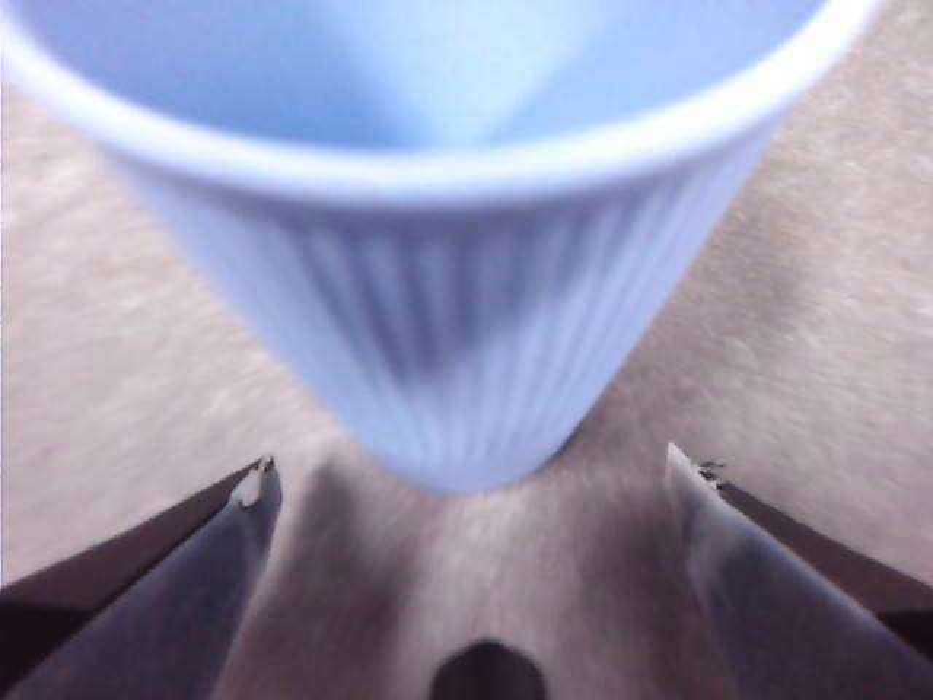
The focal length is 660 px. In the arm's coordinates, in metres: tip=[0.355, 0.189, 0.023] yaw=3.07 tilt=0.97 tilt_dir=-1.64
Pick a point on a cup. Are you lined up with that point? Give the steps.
Cup: at (439, 292)
Going straight down, the gripper lands at: (477, 475)
Gap right in the picture ≈ -0.004 m
Gap up in the picture ≈ -0.021 m (as if seen from straight overhead; perspective puts the point's pixel above the landing spot)
Picture right, in the arm's axes = (cos(yaw), sin(yaw)) = (cos(3.07), sin(3.07)) = (-0.997, 0.072)
Picture up, in the arm's axes = (-sin(yaw), cos(yaw)) = (-0.072, -0.997)
Move = gap right * picture right + gap up * picture up = -0.004 * (-0.997, 0.072) + (-0.021) * (-0.072, -0.997) = (0.005, 0.021) m
New position = tip + move = (0.355, 0.189) + (0.005, 0.021) = (0.360, 0.210) m
Distance to move = sqrt(0.005^2 + 0.021^2) = 0.022 m
Lined up (within 0.02 m)? 0.022 >= 0.02, so no
